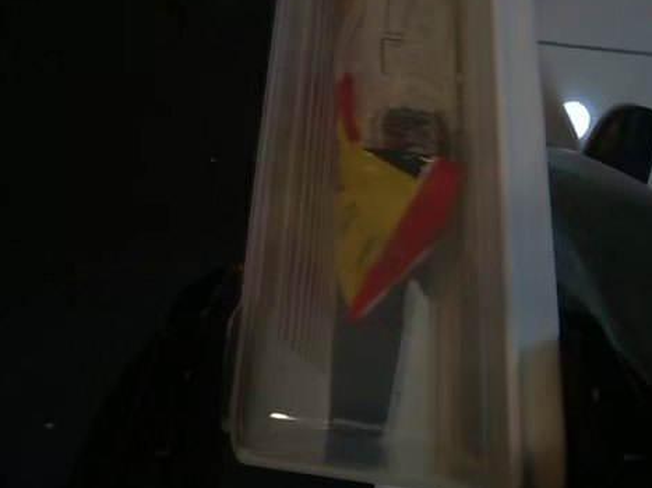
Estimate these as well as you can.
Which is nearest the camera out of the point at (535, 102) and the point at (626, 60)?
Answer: the point at (535, 102)
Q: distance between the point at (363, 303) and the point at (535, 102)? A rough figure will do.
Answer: 53 millimeters
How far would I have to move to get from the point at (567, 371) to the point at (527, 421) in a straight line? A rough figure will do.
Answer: 11 millimeters
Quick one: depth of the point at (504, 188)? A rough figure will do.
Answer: 99 millimeters
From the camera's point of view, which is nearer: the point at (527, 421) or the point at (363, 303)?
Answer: the point at (527, 421)
